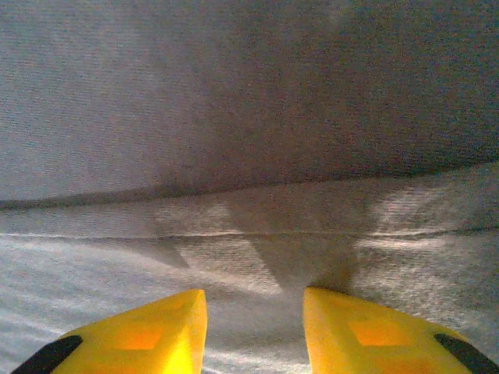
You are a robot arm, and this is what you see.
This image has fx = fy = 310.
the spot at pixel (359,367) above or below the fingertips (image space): Below.
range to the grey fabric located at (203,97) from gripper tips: 61 mm.
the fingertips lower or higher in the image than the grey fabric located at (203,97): Lower.
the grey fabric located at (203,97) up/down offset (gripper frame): Up by 60 mm.
